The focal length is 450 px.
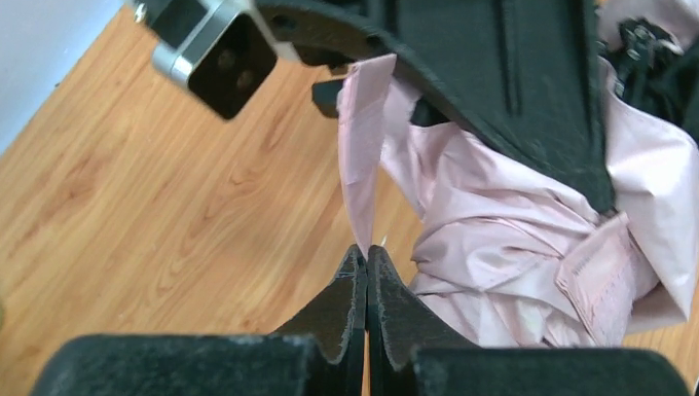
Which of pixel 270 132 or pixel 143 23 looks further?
pixel 270 132

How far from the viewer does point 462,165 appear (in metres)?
0.14

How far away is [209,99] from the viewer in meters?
0.19

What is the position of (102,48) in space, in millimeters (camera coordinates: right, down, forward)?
(-314, -190, 580)

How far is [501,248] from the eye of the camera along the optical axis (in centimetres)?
12.7

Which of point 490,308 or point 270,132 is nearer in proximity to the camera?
point 490,308

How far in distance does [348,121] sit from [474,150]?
4.1 cm

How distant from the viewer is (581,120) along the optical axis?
0.13m

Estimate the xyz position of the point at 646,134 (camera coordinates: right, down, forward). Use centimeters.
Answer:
(8.0, -1.7, 11.4)

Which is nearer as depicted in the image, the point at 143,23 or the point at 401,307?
the point at 401,307

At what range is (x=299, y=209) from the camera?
14.81 inches

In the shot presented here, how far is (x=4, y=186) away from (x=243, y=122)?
1.029 feet

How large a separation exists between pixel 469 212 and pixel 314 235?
23.9cm

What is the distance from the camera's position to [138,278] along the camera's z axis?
0.40m

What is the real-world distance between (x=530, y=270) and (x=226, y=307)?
28.9 cm

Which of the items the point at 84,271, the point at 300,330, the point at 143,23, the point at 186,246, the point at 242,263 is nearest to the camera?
the point at 300,330

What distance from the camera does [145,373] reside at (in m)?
0.03

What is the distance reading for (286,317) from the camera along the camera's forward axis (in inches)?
13.39

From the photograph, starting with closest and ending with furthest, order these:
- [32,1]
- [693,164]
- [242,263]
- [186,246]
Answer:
[693,164] < [242,263] < [186,246] < [32,1]

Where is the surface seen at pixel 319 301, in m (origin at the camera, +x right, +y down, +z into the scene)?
(-0.007, 0.023, 0.097)

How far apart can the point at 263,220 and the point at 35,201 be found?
294 mm

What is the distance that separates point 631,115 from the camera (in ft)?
0.38

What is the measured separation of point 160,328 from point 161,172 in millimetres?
157
